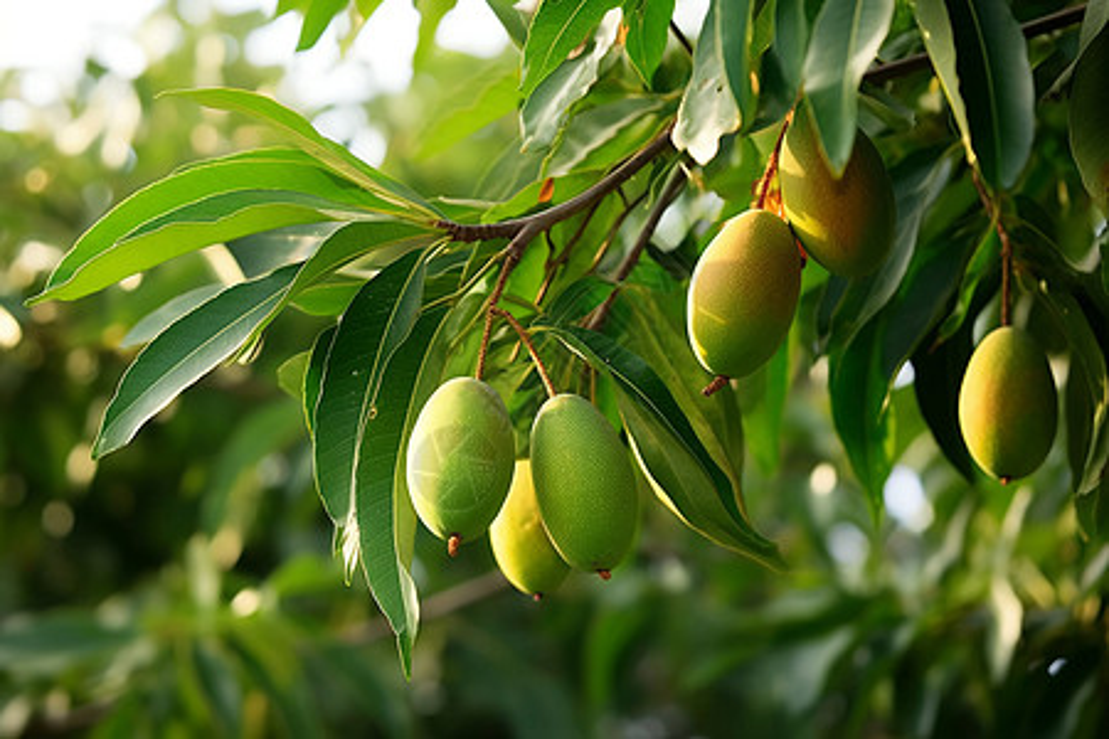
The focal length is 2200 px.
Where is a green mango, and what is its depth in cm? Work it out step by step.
Pixel: (582, 484)
Edge pixels: (560, 395), (607, 575)
Size in pixels = √((607 − 560)² + (575 − 395)²) = 186 px
Actual size ≈ 9.6 cm
Distance = focal length × actual size / size in pixels = 2200 × 9.6 / 186 = 113.5 cm
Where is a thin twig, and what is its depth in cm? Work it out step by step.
Pixel: (528, 346)
Edge pixels: (501, 309), (555, 395)
Size in pixels = √((555 − 501)² + (395 − 309)²) = 102 px
Actual size ≈ 5.7 cm
Distance = focal length × actual size / size in pixels = 2200 × 5.7 / 102 = 122.9 cm
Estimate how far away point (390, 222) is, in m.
1.228
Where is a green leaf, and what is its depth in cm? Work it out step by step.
Pixel: (205, 215)
Edge pixels: (33, 301), (378, 198)
Size in pixels = √((378 − 33)² + (301 − 198)²) = 360 px
Actual size ≈ 19.9 cm
Distance = focal length × actual size / size in pixels = 2200 × 19.9 / 360 = 121.6 cm
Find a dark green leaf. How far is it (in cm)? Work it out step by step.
Pixel: (385, 491)
Edge pixels: (405, 673), (425, 314)
Size in pixels = √((425 − 405)² + (673 − 314)²) = 360 px
Actual size ≈ 19.6 cm
Distance = focal length × actual size / size in pixels = 2200 × 19.6 / 360 = 119.8 cm
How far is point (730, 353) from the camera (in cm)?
115.3
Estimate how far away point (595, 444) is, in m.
1.137
